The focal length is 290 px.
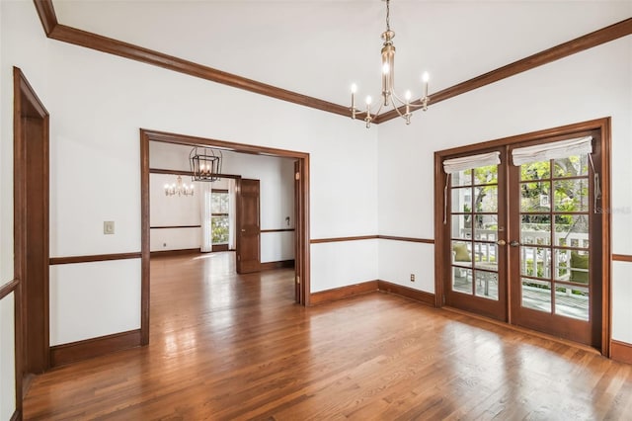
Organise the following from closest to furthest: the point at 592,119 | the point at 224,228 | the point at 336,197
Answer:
the point at 592,119
the point at 336,197
the point at 224,228

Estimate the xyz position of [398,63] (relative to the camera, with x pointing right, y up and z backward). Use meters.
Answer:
(0.93, 1.65, -3.22)

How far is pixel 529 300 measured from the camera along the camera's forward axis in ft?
10.7

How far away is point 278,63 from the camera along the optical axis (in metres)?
3.22

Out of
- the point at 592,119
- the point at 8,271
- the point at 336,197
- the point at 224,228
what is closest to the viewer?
the point at 8,271

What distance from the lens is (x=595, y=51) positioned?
2.72 m

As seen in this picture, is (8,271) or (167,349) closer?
(8,271)

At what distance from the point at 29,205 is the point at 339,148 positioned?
3.66 metres

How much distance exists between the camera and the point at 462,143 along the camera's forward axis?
3816mm

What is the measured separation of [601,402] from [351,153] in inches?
151

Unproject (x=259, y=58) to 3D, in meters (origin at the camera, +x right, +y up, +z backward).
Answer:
(-0.62, 1.65, -3.12)

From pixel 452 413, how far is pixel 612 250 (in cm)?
219

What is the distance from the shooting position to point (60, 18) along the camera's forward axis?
2451 mm

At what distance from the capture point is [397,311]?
390 cm

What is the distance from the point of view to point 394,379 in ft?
7.52

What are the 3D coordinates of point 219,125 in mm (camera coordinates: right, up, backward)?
(-1163, 1032, -3453)

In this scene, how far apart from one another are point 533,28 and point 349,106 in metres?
2.39

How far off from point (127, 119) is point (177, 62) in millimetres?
817

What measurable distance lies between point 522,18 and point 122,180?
3983mm

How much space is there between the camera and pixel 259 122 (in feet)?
12.4

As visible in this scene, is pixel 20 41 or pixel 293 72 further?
pixel 293 72

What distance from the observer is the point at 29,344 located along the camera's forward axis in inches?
94.4

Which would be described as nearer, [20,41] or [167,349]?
[20,41]
